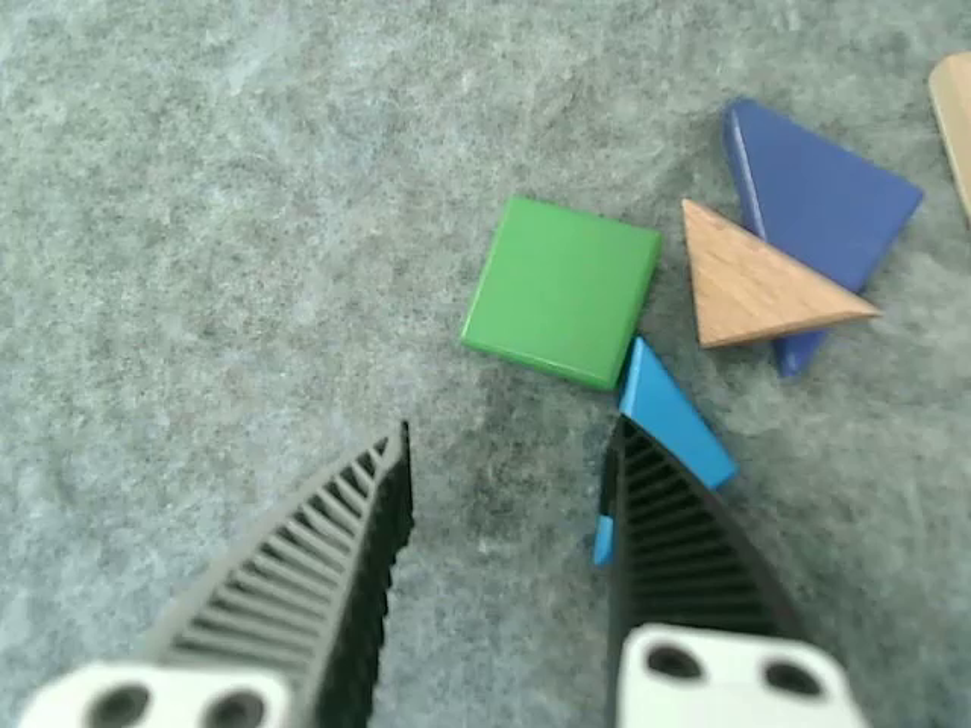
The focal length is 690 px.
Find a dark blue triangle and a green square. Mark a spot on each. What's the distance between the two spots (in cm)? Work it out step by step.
Dark blue triangle: pixel (820, 197), depth ~ 13.6 cm
Green square: pixel (562, 288), depth ~ 13.6 cm
Gap across the image ~ 5.4 cm
Depth gap = 13.6 - 13.6 = 0.0 cm
Straight-line distance = sqrt(gap across the image**2 + depth gap**2) = sqrt(5.4**2 + 0.0**2) = 5.4 cm
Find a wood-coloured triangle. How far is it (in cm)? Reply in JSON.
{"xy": [751, 281], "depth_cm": 12.7}
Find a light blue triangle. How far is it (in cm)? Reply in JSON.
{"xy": [675, 425], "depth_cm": 12.8}
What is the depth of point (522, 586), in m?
0.134
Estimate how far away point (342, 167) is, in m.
0.154
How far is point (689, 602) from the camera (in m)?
0.081
